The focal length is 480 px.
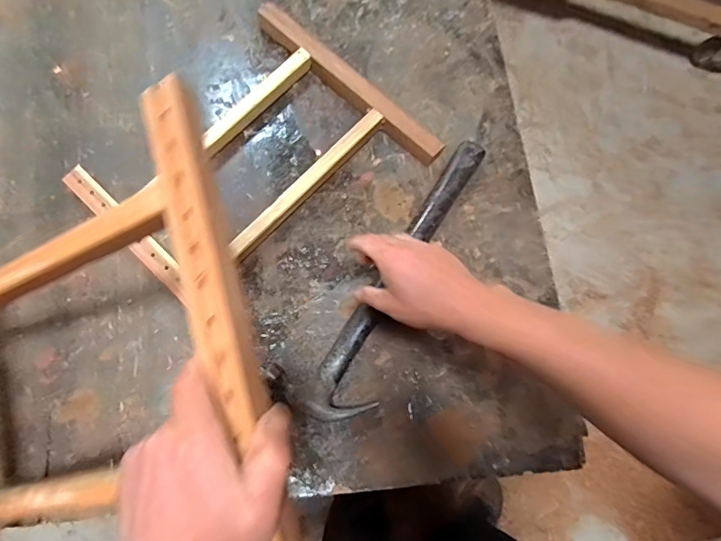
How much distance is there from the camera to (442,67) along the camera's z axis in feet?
2.31

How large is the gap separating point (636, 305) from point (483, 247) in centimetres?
95.9

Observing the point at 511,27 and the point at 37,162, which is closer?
the point at 37,162

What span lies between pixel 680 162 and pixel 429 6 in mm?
1122

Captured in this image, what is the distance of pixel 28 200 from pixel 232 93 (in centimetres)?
31.4

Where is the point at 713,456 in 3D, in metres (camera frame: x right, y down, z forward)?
(0.217, 0.118, 0.327)

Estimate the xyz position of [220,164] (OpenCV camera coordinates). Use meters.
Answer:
(-0.193, -0.143, 0.635)

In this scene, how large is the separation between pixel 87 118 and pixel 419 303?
0.53 m

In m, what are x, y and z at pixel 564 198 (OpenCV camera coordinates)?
(0.549, -0.193, 1.422)

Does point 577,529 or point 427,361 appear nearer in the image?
point 427,361

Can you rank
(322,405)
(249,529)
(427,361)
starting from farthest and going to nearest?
(427,361)
(322,405)
(249,529)

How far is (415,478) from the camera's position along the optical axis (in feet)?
1.87

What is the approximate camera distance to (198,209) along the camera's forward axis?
0.29 meters

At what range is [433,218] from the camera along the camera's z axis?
24.64 inches

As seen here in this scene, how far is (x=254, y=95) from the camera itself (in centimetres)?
66.5

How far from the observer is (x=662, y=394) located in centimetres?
34.4

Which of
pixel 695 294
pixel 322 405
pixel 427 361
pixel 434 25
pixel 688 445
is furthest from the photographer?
pixel 695 294

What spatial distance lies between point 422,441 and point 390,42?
55.3 cm

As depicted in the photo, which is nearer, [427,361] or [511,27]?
[427,361]

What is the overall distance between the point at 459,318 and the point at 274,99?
42.6 cm

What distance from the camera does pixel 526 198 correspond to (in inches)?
26.53

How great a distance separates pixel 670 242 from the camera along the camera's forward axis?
1.44m

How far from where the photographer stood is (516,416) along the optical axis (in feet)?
1.98
